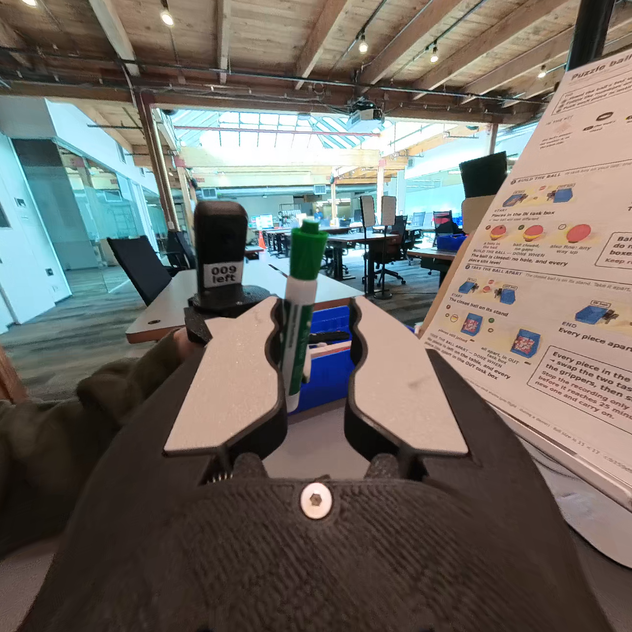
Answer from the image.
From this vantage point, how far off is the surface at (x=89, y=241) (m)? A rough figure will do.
4.6m

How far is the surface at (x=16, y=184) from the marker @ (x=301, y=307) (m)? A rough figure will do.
6.0m

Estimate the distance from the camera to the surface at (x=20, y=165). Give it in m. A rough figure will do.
3.9m

